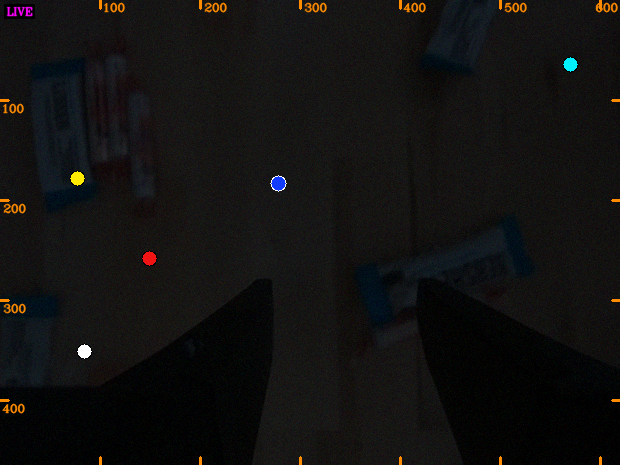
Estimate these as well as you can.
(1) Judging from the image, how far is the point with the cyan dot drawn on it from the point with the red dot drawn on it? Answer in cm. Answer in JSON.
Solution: {"answer_cm": 26.9}
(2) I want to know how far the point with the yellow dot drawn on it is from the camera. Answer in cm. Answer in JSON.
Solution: {"answer_cm": 24.9}
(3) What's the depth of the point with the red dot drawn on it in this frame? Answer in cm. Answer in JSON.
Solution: {"answer_cm": 25.0}
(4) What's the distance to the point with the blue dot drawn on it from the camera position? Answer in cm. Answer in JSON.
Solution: {"answer_cm": 24.6}
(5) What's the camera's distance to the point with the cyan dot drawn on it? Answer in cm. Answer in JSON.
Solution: {"answer_cm": 23.6}
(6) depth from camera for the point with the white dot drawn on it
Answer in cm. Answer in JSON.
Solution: {"answer_cm": 24.9}
